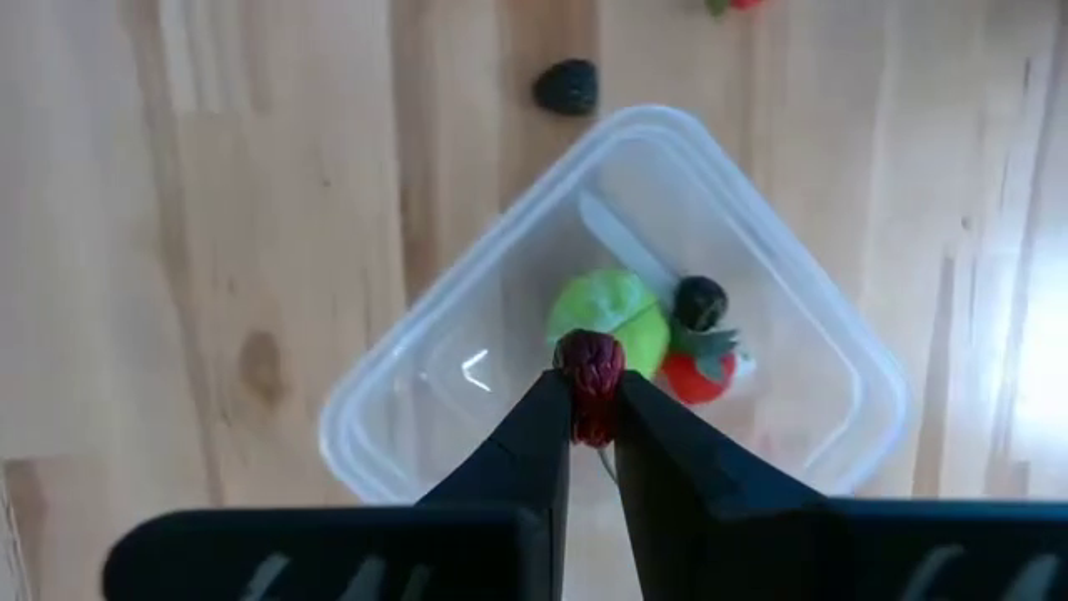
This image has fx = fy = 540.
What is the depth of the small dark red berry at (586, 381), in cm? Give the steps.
True size ~ 2.1 cm
Edge pixels: (574, 440), (597, 332)
Size in pixels = sqrt((597 - 574)**2 + (440 - 332)**2) = 110 px
Depth = focal length * true size / size in pixels = 540 * 2.1 / 110 = 10.3 cm
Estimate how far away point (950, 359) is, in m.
0.289
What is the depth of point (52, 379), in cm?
23.4
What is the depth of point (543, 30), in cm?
23.4
